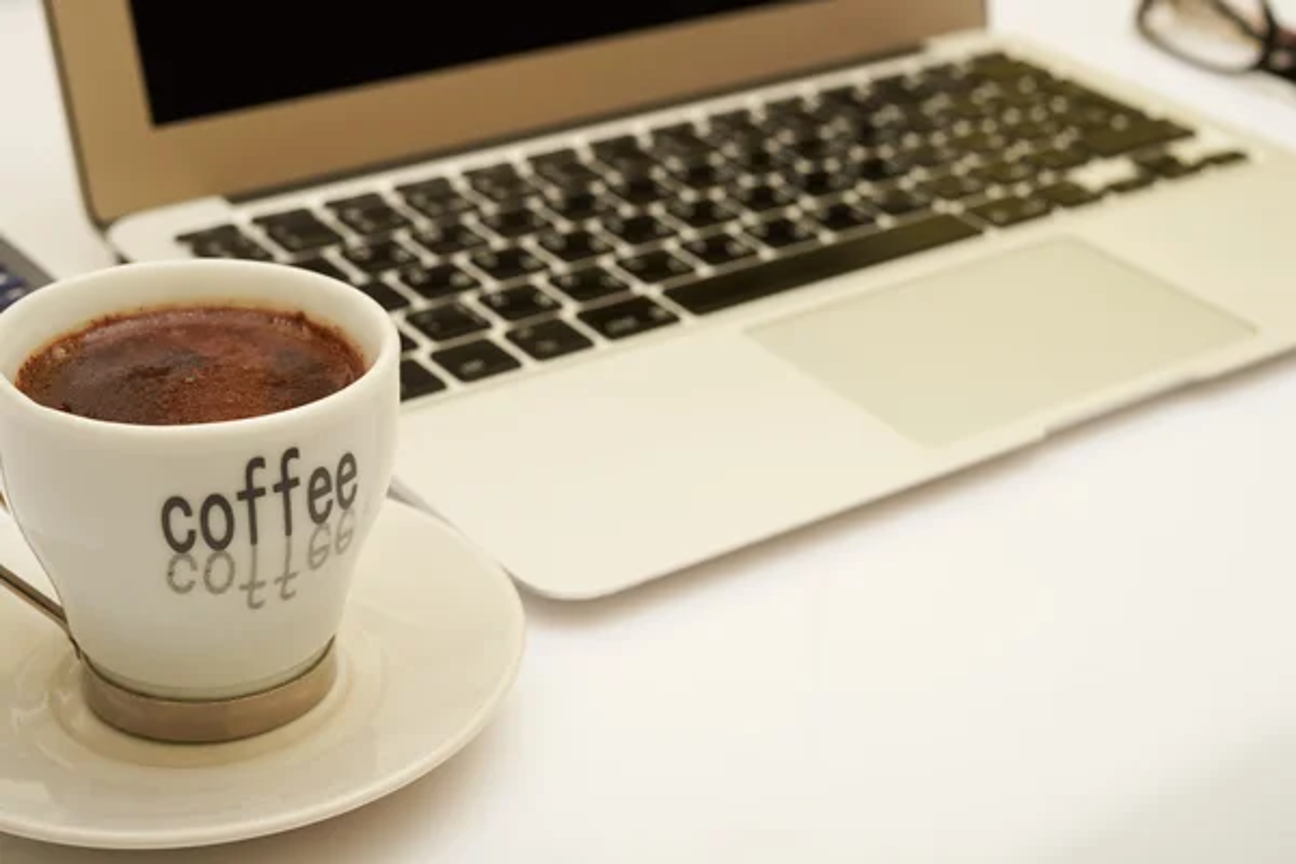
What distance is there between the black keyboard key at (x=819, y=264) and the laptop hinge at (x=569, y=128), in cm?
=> 11.3 cm
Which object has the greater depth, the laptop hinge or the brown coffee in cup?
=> the laptop hinge
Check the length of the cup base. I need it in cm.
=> 4.5 cm
